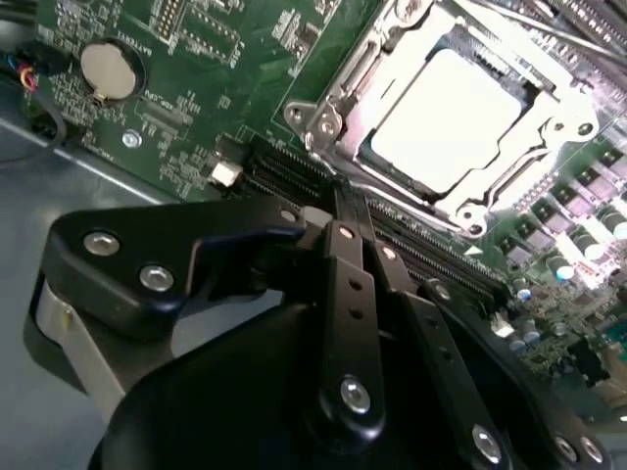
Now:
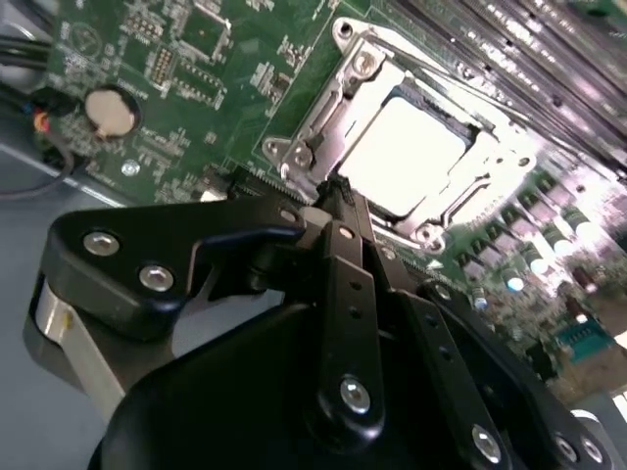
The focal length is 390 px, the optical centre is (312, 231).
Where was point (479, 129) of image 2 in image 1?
[538, 89]
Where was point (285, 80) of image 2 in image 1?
[313, 31]
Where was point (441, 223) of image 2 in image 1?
[484, 202]
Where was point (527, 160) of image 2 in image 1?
[590, 126]
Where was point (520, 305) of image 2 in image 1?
[566, 296]
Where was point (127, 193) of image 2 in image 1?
[128, 169]
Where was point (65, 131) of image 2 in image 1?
[57, 96]
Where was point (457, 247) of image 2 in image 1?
[499, 230]
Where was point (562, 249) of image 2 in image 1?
[623, 232]
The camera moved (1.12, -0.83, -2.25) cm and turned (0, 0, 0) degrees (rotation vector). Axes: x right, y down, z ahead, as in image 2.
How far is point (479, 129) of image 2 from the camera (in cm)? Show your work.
Same point in image 1: (538, 89)
Lens distortion: small
Corrected for the turn = (538, 89) rotated by (0, 0, 0) degrees = (538, 89)
Parallax in x = 538 - 479 = 59 px
Pixels from centre = 538 - 312 = 226 px
Depth = (focal length · move right - pixels from centre · move ahead) / parallax = (390 · 1.12 - 226 · (-2.25)) / 59 = (436.8 - (-508.5)) / 59 = 945.3 / 59 = 16.0 cm
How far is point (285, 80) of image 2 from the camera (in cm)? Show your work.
Same point in image 1: (313, 31)
Lens distortion: small
Corrected for the turn = (313, 31) rotated by (0, 0, 0) degrees = (313, 31)
Parallax in y = 31 - 80 = -49 px
Pixels from centre = 31 - 231 = -200 px
Depth = (focal length · move down - pixels from centre · move ahead) / parallax = (390 · (-0.83) - (-200) · (-2.25)) / (-49) = (-323.7 - 450) / (-49) = -773.7 / (-49) = 15.8 cm
